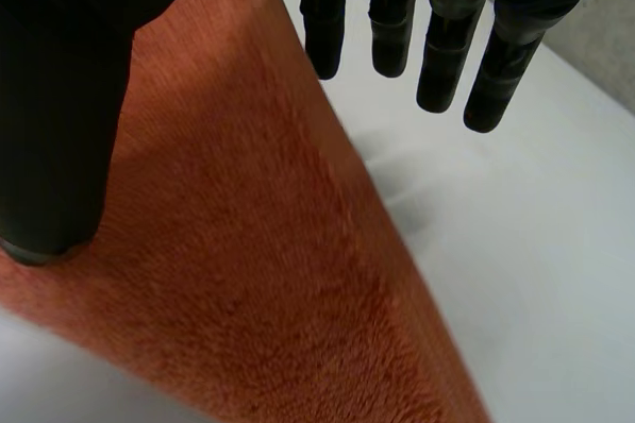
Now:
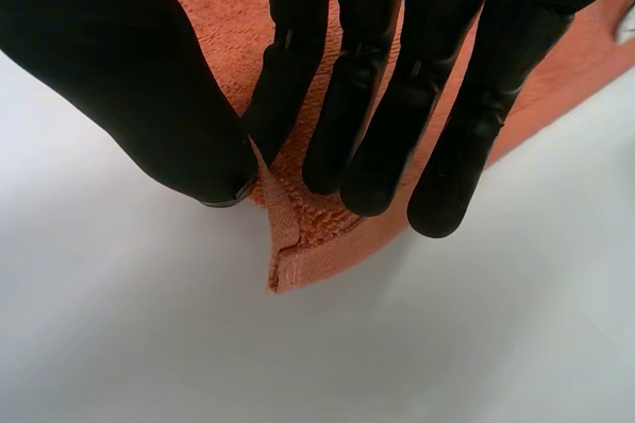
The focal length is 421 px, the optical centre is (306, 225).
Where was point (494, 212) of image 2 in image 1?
out of view
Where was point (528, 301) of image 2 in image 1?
out of view
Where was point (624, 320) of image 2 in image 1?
out of view
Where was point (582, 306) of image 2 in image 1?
out of view
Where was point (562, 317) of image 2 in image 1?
out of view
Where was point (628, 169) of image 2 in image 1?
out of view
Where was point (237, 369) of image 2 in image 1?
out of view
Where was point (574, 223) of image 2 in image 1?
out of view
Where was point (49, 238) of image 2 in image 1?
out of view
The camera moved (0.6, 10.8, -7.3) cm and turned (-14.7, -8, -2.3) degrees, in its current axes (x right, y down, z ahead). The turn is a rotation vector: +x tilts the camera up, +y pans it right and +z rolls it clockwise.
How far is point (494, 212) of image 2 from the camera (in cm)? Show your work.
Same point in image 1: out of view, so can't triangulate
Depth by eye ~ 21.4 cm
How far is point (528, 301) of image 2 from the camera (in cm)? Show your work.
Same point in image 1: out of view, so can't triangulate
Depth by eye ~ 20.1 cm
